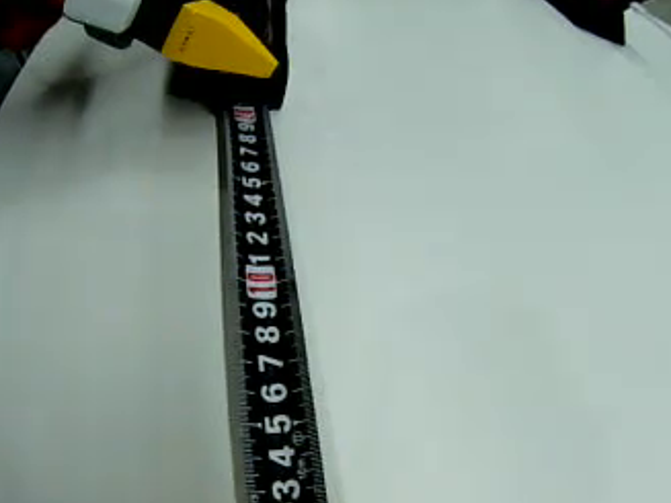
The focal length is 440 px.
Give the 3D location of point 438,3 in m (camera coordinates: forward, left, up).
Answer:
(0.323, -0.089, 0.216)

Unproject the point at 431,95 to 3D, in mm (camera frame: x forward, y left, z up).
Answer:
(239, -56, 92)

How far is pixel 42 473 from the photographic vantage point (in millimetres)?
112

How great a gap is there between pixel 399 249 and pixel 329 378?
6.2cm

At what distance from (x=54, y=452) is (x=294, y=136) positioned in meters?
0.173

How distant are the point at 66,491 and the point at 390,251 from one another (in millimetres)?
152

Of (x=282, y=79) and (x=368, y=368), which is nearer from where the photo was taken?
(x=368, y=368)

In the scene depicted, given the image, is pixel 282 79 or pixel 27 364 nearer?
pixel 27 364

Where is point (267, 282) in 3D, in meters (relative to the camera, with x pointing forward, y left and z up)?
(0.148, 0.023, -0.010)

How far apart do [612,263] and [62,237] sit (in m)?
0.260

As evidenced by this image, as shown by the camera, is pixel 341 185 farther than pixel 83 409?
Yes

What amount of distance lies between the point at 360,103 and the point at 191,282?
0.133m

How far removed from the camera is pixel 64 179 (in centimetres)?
18.6

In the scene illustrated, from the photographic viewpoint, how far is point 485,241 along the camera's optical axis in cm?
18.4

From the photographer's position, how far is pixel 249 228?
162 millimetres

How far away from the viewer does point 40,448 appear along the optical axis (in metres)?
0.117

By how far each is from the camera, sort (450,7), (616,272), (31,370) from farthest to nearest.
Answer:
1. (450,7)
2. (616,272)
3. (31,370)

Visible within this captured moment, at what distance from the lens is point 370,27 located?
279 millimetres

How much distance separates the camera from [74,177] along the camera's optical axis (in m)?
0.187

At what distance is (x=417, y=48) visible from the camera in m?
0.269

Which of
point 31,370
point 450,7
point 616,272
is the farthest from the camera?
point 450,7

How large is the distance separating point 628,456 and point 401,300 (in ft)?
0.391

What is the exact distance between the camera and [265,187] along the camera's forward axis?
6.95 inches
